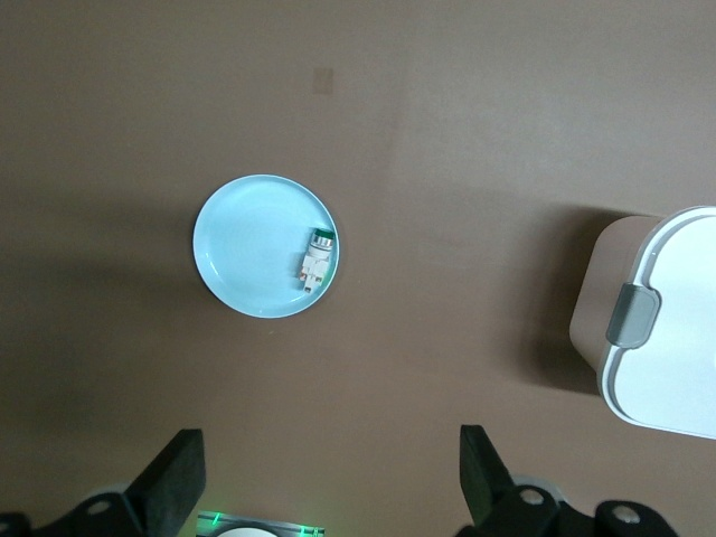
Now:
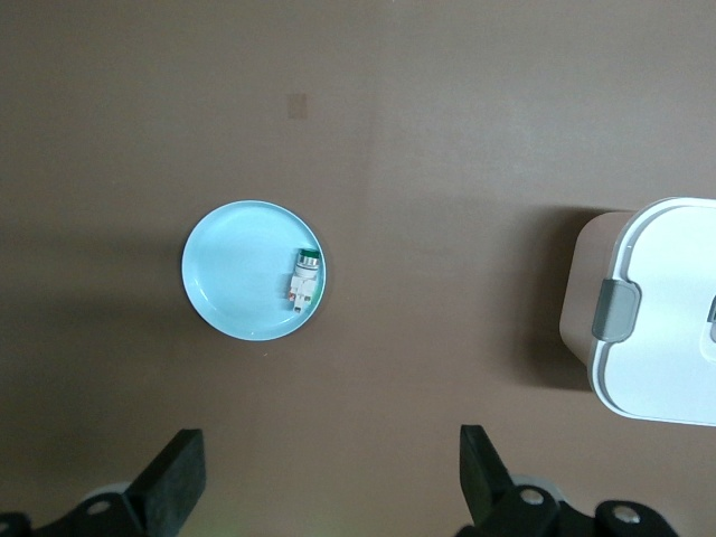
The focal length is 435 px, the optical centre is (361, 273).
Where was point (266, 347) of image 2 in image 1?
[272, 325]
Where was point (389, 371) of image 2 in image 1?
[394, 359]
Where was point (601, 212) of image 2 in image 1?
[623, 215]
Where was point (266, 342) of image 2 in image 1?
[273, 320]
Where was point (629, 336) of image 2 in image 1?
[644, 343]
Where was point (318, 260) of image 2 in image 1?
[332, 241]
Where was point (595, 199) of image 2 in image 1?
[619, 202]
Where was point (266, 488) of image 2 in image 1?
[261, 464]
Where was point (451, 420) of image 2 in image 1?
[450, 411]
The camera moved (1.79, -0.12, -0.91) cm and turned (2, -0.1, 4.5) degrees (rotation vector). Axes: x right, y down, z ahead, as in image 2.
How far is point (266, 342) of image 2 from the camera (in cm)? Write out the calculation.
In image 1: (273, 320)
Lens distortion: small
Without the rotation = (273, 320) rotated by (-2, 0.1, -4.5) degrees = (278, 342)
Disparity in x = 278 - 266 = 12 px
Pixels from centre = 278 - 361 = -83 px
Depth = (focal length * move right - pixels from centre * move ahead) / disparity = (435 * 1.79 - (-83) * (-0.91)) / 12 = (778.65 - 75.53) / 12 = 703.12 / 12 = 58.6 cm
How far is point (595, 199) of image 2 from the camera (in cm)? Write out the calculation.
In image 1: (619, 202)
Lens distortion: small
Without the rotation = (619, 202) rotated by (-2, 0.1, -4.5) degrees = (613, 198)
Disparity in x = 613 - 595 = 18 px
Pixels from centre = 613 - 361 = 252 px
Depth = (focal length * move right - pixels from centre * move ahead) / disparity = (435 * 1.79 - 252 * (-0.91)) / 18 = (778.65 - (-229.32)) / 18 = 1007.97 / 18 = 56.0 cm
